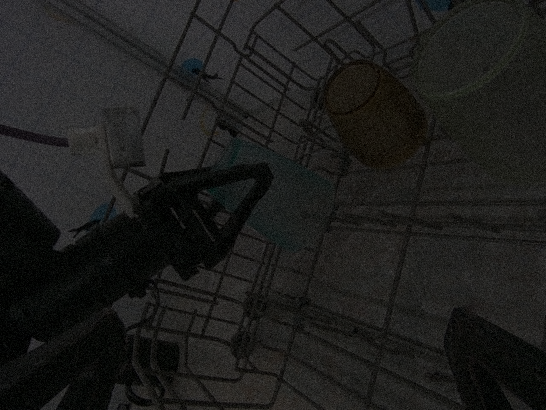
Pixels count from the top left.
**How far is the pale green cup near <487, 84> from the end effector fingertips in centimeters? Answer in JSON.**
{"answer_cm": 15.1}

